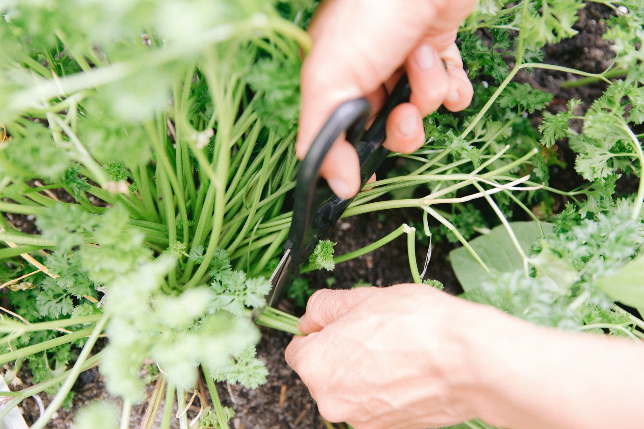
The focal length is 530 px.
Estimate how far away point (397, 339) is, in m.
0.278
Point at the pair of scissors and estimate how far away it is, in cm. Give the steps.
Location: (318, 194)
Edge pixels: (254, 320), (403, 75)
Apparent size = √((403 - 254)² + (320 - 75)²) = 287 px
Physical size ≈ 16.5 cm
Depth = focal length · physical size / apparent size = 530 · 16.5 / 287 = 30.5 cm
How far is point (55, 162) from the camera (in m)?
0.260
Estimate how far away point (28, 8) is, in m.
0.230
